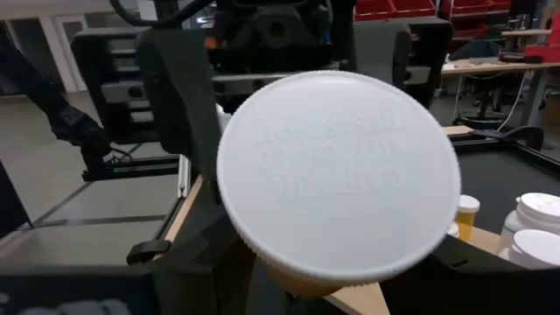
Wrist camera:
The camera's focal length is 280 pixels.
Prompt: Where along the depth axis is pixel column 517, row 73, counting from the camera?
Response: It's about 2711 mm away.

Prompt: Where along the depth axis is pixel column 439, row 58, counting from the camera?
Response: It's about 152 mm away.

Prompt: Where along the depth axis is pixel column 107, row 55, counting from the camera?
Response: It's about 136 mm away.

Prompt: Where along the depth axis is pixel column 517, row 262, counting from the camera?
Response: It's about 207 mm away.

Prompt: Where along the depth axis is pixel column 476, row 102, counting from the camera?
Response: It's about 3362 mm away.

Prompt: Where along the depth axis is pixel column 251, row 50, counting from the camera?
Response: It's about 148 mm away.

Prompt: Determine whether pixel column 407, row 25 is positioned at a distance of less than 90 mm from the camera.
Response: no

